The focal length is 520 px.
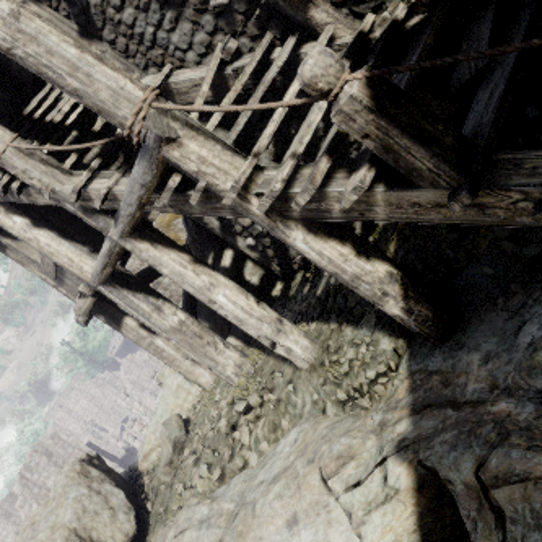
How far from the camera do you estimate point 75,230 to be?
8283mm

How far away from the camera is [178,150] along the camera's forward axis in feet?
14.0

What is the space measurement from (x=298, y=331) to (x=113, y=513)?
5517mm

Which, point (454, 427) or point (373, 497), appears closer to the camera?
point (454, 427)

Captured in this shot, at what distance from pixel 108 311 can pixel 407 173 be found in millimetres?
8204

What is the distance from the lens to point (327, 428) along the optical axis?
596cm

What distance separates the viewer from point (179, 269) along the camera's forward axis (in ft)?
20.9

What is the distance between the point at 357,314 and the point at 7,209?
5623 mm

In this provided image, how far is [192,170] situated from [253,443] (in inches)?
173

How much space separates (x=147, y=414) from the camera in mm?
32936

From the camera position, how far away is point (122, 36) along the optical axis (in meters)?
6.56

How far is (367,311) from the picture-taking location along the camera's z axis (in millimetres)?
6281

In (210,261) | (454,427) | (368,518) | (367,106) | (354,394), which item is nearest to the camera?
(367,106)

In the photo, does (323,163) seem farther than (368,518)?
No

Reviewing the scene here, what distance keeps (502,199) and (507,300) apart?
1438 millimetres

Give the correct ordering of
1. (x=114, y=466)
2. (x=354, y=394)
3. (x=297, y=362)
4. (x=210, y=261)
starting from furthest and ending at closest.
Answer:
1. (x=114, y=466)
2. (x=210, y=261)
3. (x=297, y=362)
4. (x=354, y=394)

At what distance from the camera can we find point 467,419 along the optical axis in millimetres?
4197

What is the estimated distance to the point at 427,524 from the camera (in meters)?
4.40

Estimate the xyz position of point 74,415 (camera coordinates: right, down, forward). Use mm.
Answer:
(-21165, 15328, 54196)

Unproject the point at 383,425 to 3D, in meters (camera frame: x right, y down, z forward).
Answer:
(1.00, 1.42, 5.16)

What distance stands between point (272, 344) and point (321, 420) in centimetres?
110

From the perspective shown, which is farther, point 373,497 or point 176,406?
point 176,406

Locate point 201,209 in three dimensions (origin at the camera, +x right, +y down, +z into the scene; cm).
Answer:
(-70, -61, 496)
